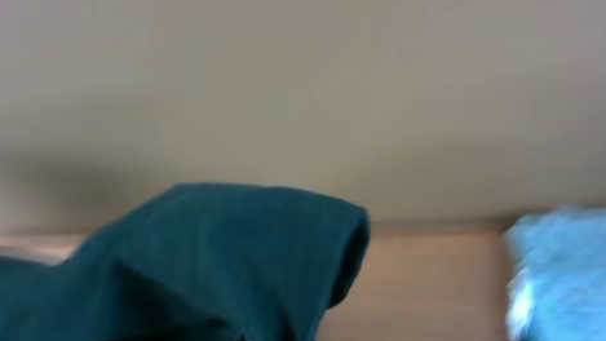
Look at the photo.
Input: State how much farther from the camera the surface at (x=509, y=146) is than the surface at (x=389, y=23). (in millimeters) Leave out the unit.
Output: 110
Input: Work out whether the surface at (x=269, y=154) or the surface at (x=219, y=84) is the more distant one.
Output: surface at (x=269, y=154)
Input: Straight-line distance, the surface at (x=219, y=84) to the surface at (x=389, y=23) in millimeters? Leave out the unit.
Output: 126
